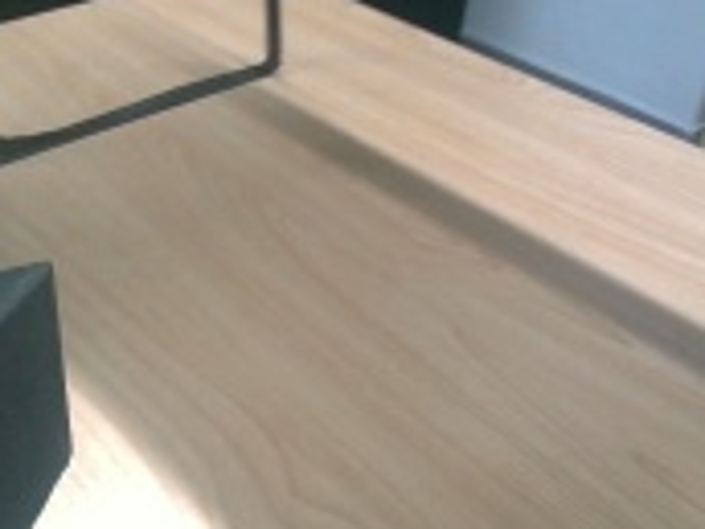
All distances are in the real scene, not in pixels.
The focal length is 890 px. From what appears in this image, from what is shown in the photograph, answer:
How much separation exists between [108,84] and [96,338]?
0.337 metres

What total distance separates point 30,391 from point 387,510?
14.12 inches

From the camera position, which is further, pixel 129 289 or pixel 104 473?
pixel 129 289

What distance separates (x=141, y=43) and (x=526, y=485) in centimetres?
60.2

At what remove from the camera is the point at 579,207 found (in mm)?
658

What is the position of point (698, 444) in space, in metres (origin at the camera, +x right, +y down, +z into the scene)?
(0.184, 0.096, 0.473)

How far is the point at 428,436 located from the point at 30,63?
1.796ft

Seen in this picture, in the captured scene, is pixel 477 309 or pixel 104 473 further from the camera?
pixel 477 309

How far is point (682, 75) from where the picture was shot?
1.935 m

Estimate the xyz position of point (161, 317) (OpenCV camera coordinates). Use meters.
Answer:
(-0.114, 0.032, 0.535)

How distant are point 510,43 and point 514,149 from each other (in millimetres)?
1620

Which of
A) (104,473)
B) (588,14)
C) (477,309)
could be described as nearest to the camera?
(104,473)

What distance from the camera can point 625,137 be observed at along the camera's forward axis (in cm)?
75.2

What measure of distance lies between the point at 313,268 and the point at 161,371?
0.422ft

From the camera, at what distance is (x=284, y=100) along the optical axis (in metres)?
0.776

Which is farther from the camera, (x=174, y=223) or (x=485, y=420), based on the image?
(x=174, y=223)

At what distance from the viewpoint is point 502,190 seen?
2.201 feet

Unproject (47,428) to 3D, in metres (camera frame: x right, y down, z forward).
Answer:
(-0.032, 0.017, 0.094)

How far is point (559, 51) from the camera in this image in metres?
2.145

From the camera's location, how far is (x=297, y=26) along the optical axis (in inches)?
36.12

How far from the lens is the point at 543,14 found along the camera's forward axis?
7.033 ft

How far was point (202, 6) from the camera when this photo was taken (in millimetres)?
940

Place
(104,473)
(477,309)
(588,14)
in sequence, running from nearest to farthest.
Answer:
1. (104,473)
2. (477,309)
3. (588,14)
